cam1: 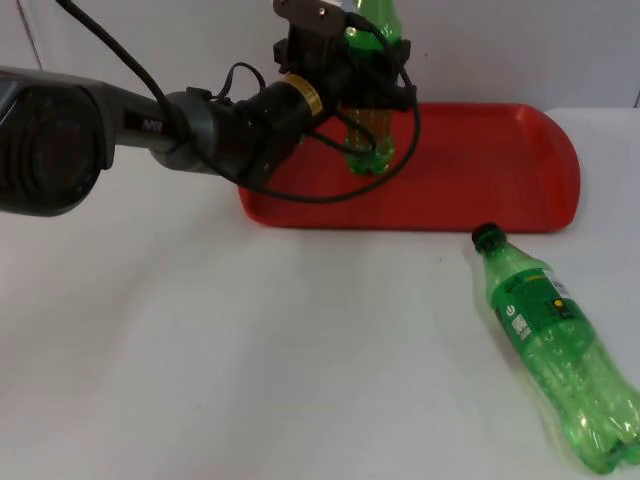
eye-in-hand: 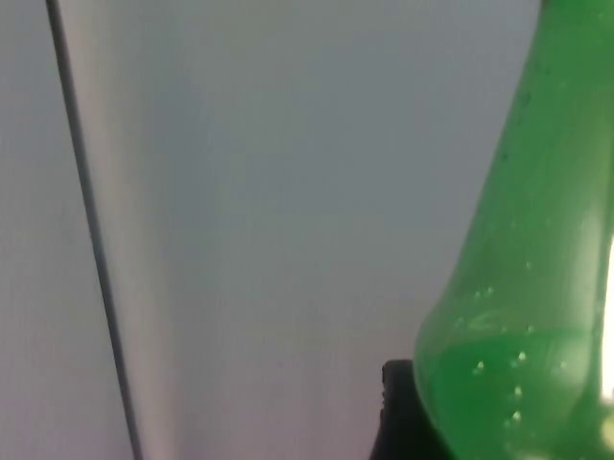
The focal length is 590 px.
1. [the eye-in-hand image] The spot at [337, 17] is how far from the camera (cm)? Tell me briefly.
Approximately 21.0 centimeters.
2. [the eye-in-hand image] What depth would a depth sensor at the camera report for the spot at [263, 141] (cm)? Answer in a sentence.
I'd estimate 20.4 centimeters.
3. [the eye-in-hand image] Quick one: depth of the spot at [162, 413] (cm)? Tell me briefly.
Somewhere near 20.5 centimeters.
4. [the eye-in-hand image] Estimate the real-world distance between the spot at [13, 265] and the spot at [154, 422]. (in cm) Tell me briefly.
Approximately 7.4 centimeters.
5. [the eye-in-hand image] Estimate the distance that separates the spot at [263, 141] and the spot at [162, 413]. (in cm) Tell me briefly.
10.1 centimeters
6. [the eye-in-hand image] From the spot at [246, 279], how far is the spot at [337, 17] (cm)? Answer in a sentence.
That's roughly 9.9 centimeters.
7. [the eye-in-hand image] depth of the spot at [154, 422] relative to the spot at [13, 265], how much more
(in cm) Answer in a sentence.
Depth difference is 3.8 centimeters.
